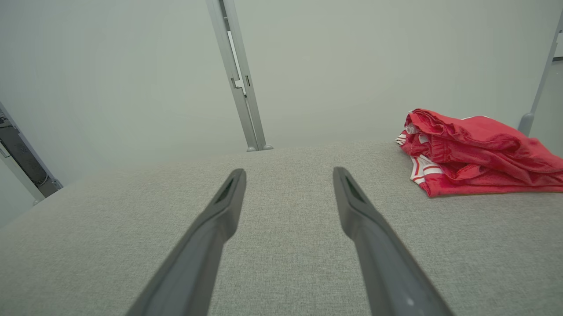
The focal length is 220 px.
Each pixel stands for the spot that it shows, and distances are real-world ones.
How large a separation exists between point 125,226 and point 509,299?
45.7 centimetres

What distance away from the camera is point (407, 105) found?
2.384ft

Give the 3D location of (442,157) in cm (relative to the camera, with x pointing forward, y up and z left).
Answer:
(28.4, -0.1, -21.4)

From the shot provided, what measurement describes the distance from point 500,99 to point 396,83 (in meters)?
0.360

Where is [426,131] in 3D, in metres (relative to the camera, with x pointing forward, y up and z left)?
(0.289, 0.034, -0.196)

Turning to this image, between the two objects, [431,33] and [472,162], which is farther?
[431,33]

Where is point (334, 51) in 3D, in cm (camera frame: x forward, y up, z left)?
(67.0, 32.8, -16.5)

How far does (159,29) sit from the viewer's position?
0.678 meters

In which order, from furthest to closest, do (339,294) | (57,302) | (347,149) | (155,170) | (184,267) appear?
1. (155,170)
2. (347,149)
3. (57,302)
4. (339,294)
5. (184,267)

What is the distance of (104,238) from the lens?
31.3 centimetres

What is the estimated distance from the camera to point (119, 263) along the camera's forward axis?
0.879 ft

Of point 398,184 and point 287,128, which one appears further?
point 287,128

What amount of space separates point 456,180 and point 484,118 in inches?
6.82

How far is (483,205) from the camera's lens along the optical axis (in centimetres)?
25.1

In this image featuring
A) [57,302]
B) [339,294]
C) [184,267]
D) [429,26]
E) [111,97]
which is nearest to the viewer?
[184,267]

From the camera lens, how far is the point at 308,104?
75.2 cm

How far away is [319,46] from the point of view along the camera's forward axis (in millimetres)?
666

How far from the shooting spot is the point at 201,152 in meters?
0.876

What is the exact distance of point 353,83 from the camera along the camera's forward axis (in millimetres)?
708

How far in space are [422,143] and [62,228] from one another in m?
0.632

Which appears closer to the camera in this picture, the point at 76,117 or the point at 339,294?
the point at 339,294

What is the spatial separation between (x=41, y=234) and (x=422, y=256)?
57.8 centimetres

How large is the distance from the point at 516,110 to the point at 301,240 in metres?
0.934
